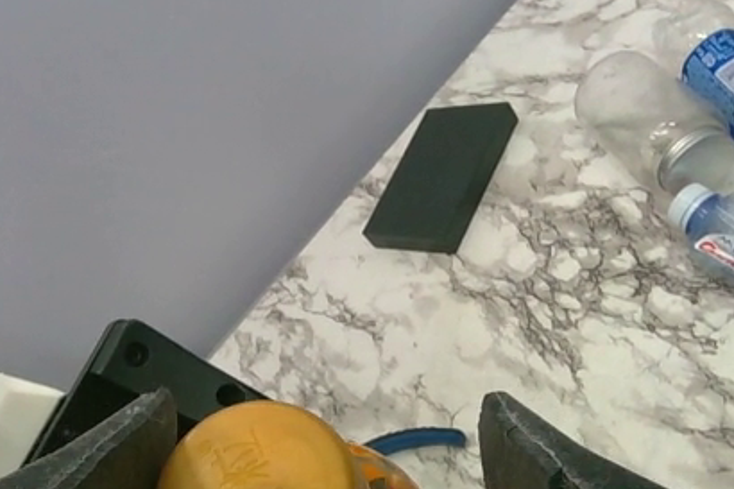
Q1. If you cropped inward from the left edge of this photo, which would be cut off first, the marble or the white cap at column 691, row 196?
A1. the marble

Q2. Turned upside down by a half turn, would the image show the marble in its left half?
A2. yes

